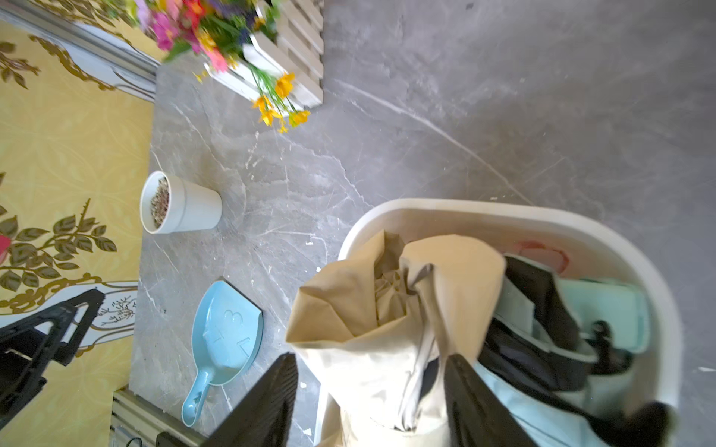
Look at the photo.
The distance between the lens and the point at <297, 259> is 37.0 centimeters.
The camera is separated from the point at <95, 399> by 54.5 centimeters.
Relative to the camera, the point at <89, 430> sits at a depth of 53.6 centimeters.
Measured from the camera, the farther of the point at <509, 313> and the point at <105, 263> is the point at <105, 263>.
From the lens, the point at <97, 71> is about 57.3 centimeters away.
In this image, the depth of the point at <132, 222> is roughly 61.4 centimeters.
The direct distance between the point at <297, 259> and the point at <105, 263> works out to 53.0 centimeters.
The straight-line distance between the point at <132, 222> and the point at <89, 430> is 42.0 centimeters.
